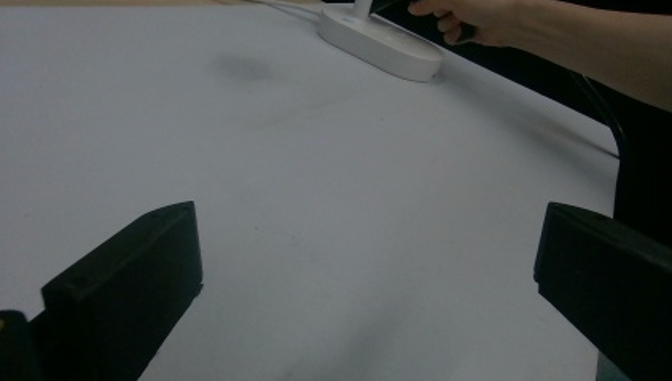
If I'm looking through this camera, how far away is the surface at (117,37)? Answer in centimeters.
~31.3 centimeters
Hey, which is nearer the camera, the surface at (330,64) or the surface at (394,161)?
the surface at (394,161)
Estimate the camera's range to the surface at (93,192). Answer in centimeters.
~18.2 centimeters
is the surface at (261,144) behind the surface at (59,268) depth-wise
yes
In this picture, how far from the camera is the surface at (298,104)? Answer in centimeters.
~30.9 centimeters
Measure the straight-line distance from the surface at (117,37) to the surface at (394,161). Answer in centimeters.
~27.5 centimeters
